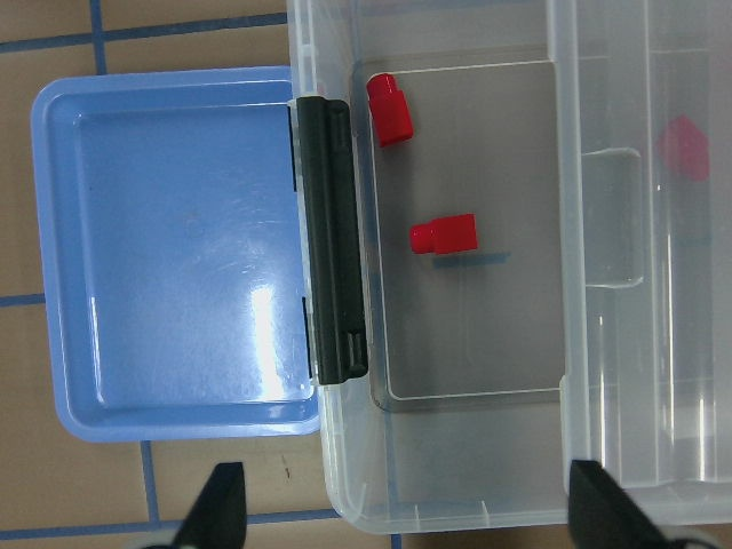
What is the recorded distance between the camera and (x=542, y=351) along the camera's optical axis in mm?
506

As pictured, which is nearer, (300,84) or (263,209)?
(300,84)

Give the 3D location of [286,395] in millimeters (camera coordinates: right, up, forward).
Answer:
(-82, -118, 515)

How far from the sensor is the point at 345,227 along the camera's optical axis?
0.34 metres

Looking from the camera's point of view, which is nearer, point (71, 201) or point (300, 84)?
point (300, 84)

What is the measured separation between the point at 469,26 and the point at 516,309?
26.6 cm

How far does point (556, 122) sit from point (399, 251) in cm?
18.7

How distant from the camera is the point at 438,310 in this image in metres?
0.51

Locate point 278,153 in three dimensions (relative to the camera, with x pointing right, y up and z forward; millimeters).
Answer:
(-87, 114, 500)

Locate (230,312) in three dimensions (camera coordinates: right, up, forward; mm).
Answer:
(-135, -38, 511)

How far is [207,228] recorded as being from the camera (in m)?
0.51

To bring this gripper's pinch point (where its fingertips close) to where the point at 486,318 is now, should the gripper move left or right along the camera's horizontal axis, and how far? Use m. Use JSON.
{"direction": "right", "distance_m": 0.099}

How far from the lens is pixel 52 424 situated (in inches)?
20.62

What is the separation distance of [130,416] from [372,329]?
0.811 ft

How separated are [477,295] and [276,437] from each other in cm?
23.9

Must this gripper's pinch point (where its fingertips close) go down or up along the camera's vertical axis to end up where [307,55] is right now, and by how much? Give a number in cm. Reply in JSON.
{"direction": "up", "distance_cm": 19.6}

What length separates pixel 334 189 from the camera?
1.091ft

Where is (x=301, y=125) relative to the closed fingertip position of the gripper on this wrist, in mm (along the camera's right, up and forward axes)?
(-55, 150, 166)

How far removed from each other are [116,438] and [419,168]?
381mm

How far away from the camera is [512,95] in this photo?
0.49 meters

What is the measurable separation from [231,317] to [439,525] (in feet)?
0.90

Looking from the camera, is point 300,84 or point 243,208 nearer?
point 300,84

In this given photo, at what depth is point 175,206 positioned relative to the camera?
0.51 meters

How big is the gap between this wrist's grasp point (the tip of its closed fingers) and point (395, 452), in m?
0.37

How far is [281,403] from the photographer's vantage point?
51.6cm
